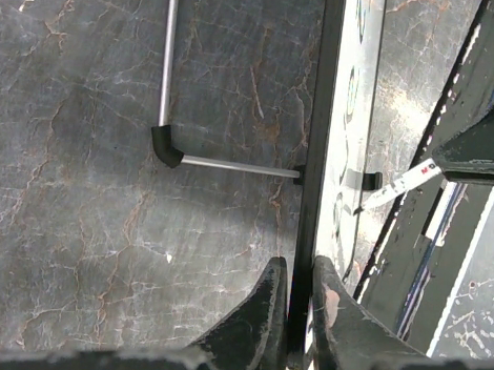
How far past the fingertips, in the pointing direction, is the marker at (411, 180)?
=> Roughly 96 mm.
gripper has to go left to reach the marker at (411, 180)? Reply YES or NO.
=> NO.
